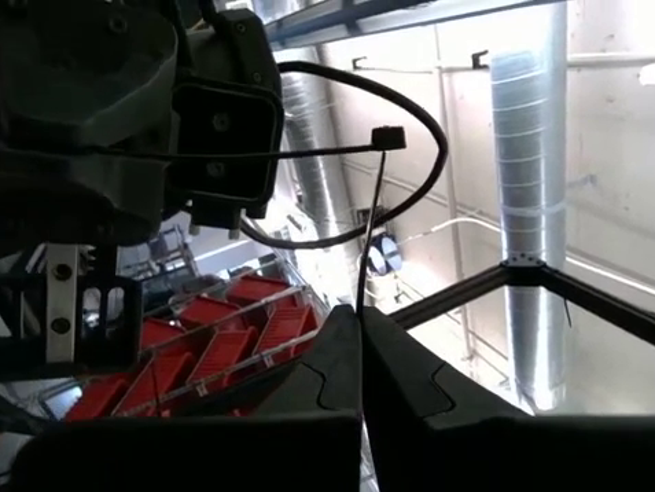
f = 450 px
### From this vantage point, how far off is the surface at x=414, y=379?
0.07 m

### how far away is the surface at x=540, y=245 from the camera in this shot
2.12 m

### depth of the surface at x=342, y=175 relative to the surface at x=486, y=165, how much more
2.03 m

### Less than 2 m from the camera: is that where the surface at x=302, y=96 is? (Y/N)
N

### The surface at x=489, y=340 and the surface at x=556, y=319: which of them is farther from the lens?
The surface at x=489, y=340

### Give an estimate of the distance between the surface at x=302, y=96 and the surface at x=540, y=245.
2.96 m

